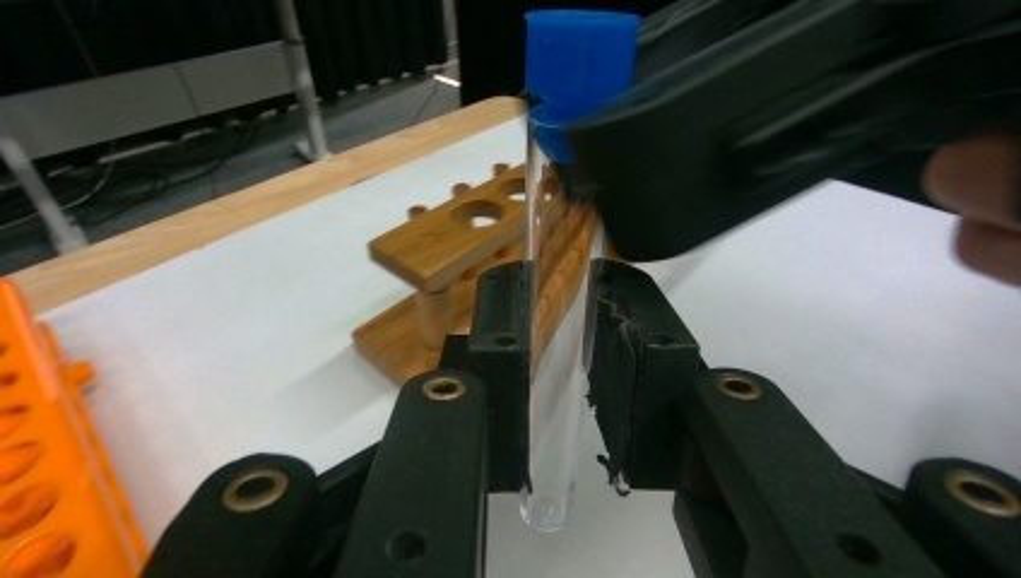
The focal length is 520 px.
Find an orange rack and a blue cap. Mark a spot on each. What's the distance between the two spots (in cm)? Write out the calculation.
Orange rack: pixel (68, 531), depth ≈ 15.6 cm
Blue cap: pixel (583, 42), depth ≈ 6.0 cm
Difference in the image plane ≈ 17.4 cm
Depth difference = 15.6 − 6.0 = 9.6 cm
Straight-line distance = √(difference in the image plane² + depth difference²) = √(17.4² + 9.6²) = 19.9 cm
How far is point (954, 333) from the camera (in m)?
0.296
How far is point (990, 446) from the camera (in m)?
0.239
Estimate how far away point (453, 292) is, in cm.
23.0
